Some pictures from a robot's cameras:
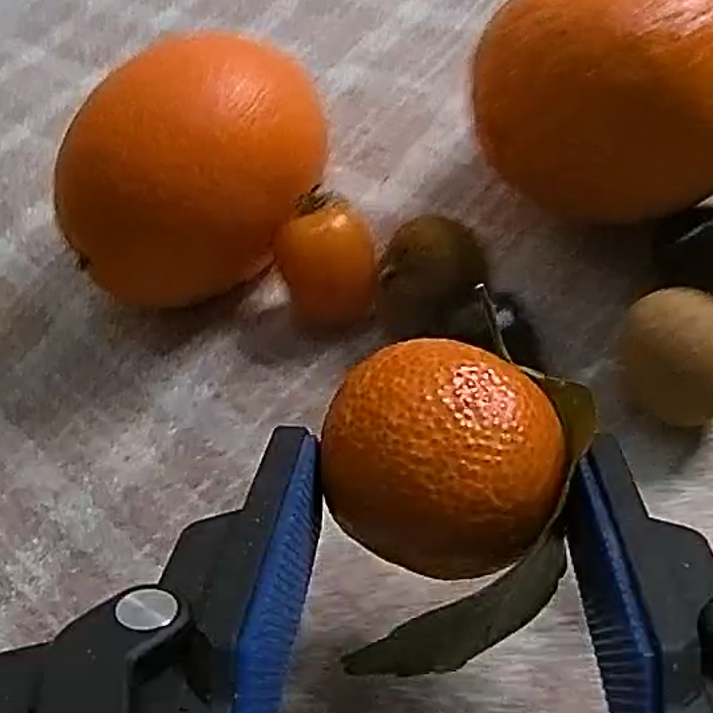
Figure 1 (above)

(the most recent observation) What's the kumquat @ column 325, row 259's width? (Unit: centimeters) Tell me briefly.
Somewhere near 2.5 cm.

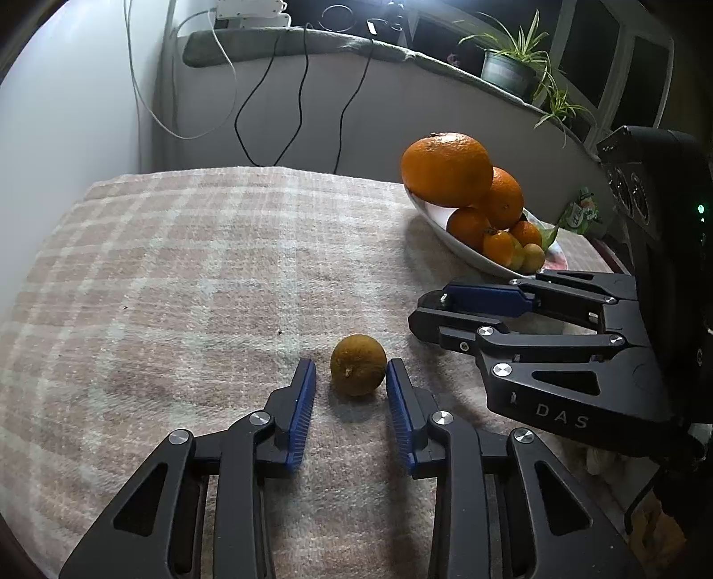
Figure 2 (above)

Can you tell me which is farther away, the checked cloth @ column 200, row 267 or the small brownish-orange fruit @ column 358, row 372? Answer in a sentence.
The checked cloth lies farther out.

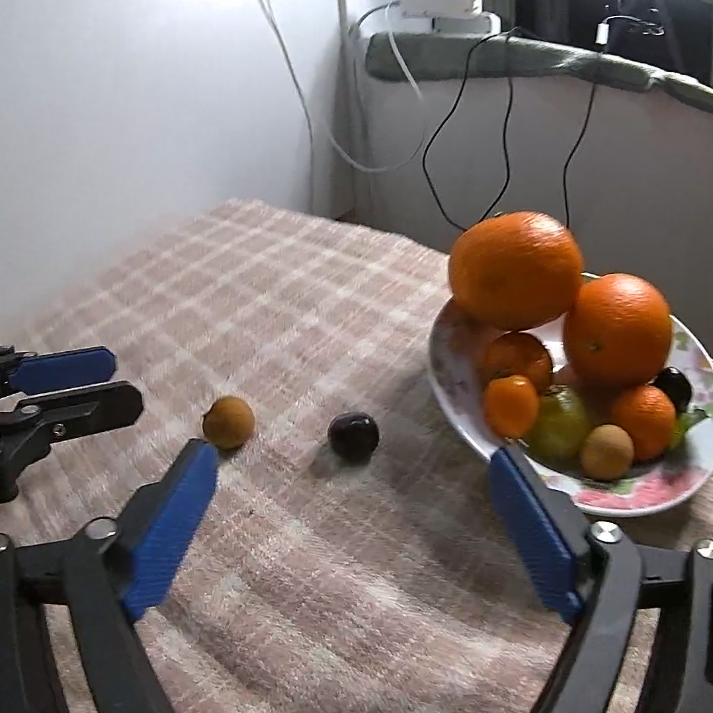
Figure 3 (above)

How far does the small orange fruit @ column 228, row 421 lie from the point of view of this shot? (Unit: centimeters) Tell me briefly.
19.5 cm or so.

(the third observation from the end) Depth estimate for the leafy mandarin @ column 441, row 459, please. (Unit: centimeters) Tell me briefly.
Approximately 10.6 cm.

